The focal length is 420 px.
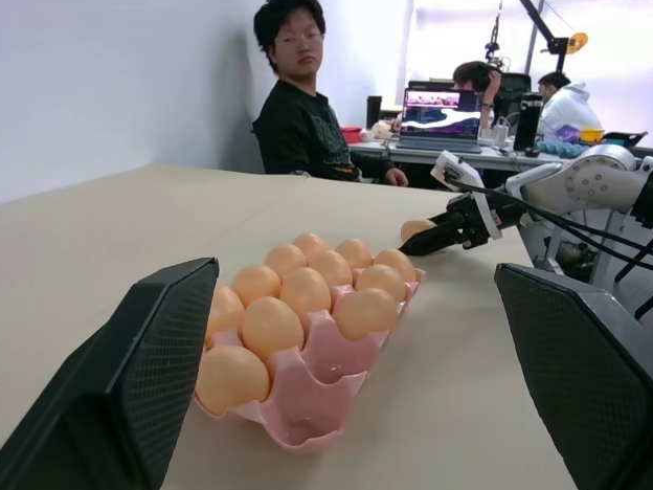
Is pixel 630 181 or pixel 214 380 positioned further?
pixel 630 181

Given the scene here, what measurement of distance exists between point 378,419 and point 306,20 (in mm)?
1060

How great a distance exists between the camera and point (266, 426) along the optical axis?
193 mm

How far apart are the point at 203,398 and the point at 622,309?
7.44 inches

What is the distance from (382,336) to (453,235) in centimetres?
23.7

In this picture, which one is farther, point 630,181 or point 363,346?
point 630,181

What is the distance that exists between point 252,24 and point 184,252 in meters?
0.957

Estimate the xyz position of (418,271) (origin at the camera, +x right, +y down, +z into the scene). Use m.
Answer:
(0.078, 0.023, 0.357)

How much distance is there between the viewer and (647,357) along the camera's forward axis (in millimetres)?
60

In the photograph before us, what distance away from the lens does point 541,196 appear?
1.453 ft

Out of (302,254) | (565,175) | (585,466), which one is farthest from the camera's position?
(565,175)

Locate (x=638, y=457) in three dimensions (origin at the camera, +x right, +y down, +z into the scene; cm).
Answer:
(4.5, 3.1, 5.9)

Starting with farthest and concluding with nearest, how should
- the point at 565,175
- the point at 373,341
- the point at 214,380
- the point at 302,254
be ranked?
the point at 565,175, the point at 302,254, the point at 373,341, the point at 214,380

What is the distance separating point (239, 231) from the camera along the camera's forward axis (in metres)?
0.563

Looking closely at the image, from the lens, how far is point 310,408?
0.711 feet

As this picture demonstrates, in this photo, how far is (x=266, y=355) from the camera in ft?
0.762

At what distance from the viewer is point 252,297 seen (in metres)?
0.283

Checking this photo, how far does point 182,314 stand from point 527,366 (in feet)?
0.238

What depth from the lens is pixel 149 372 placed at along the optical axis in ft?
0.215

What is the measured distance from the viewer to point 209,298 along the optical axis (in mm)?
98

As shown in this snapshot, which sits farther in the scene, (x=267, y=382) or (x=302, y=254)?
(x=302, y=254)

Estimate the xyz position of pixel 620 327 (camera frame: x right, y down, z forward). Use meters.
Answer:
(0.047, 0.013, 0.066)

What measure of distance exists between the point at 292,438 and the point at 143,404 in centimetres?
16.4
